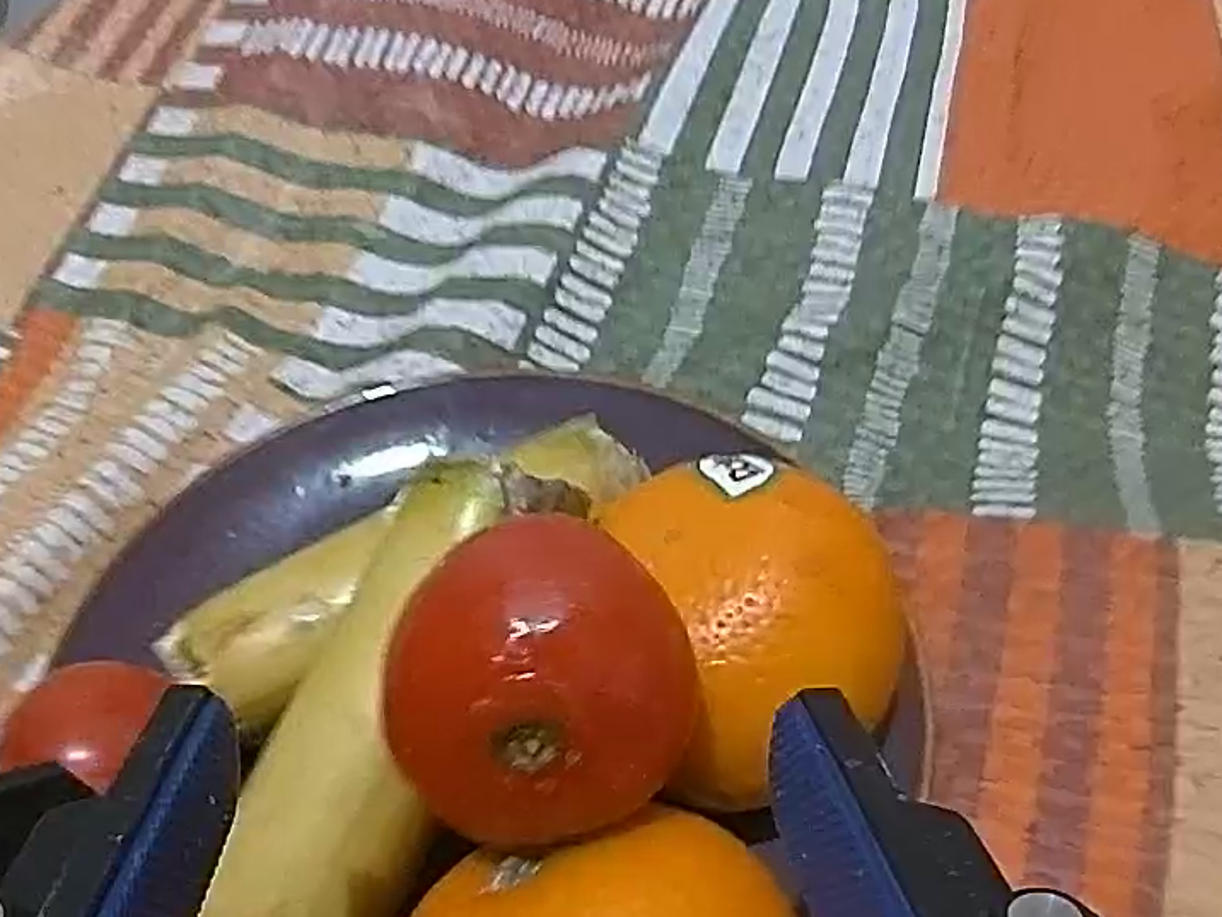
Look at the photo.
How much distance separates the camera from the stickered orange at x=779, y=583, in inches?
6.7 in
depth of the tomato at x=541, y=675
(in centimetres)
13.4 cm
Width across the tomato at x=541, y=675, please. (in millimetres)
45 mm
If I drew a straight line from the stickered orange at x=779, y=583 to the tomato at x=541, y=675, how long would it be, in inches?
2.2 in
